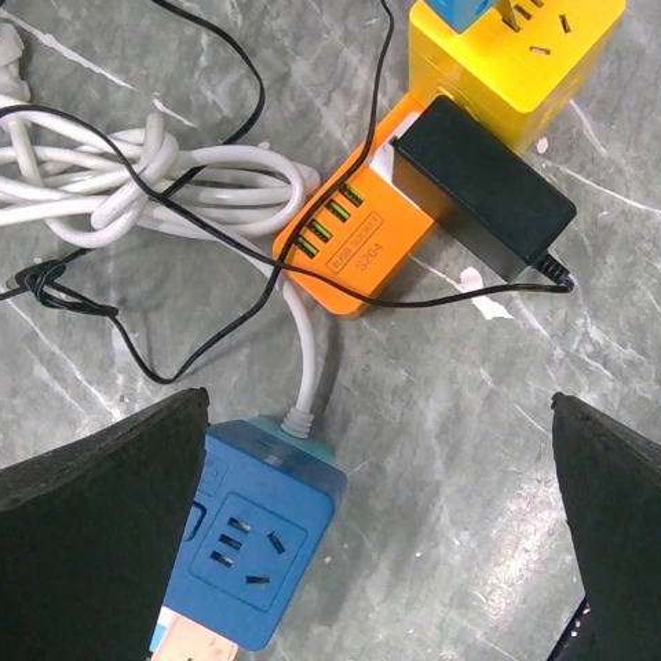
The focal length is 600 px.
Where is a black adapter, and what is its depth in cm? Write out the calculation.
Position in the image: (462, 175)
Edge pixels: (407, 129), (547, 249)
Span in the image = sqrt((547 - 407)^2 + (249 - 129)^2) = 184 px
Actual span: about 7.1 cm
Depth = focal length * actual span / span in the image = 600 * 7.1 / 184 = 23.2 cm
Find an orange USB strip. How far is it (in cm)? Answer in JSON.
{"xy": [368, 226], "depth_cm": 27.0}
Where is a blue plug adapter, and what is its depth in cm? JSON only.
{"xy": [271, 488], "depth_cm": 20.6}
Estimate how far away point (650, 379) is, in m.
0.297
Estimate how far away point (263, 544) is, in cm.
20.3
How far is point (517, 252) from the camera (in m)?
0.227
